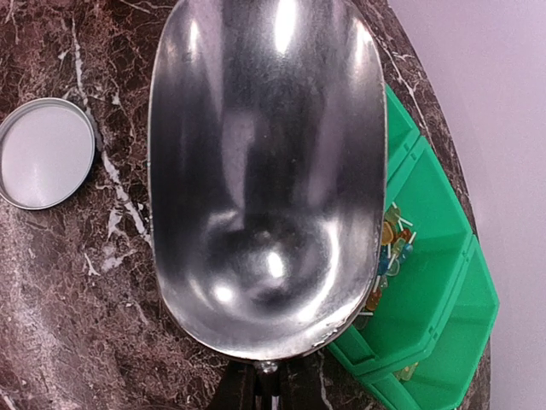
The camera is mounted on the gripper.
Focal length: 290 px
**Estimate the distance between the camera and the spot at pixel (230,353). Reply in plain English.**
It's 7.4 cm away.

**How much is the distance from the spot at pixel (127,398) to the spot at pixel (49,376)? Reply in plain English.**
approx 6.0 cm

**closest to cam between the spot at pixel (49,376) and the spot at pixel (478,76)? Reply in plain English.**
That would be the spot at pixel (49,376).

**Is it the spot at pixel (479,68) or the spot at pixel (102,222) that's farther from the camera? Reply in plain English.**
The spot at pixel (479,68).

**Looking at this photo, what's the depth of the spot at pixel (47,67)? Reply in plain English.**
17.8 cm from the camera.

**How far are the spot at pixel (230,353) and the spot at pixel (102,222) from each other? Reply in plain English.**
Best guess: 15.4 cm.

**Could you estimate how far the spot at pixel (127,398) is from the camera? Reply in plain English.**
16.3 cm from the camera.

**How far is the spot at pixel (47,67) from the spot at pixel (479,68)? Reply in plain English.**
That's roughly 58.6 cm.

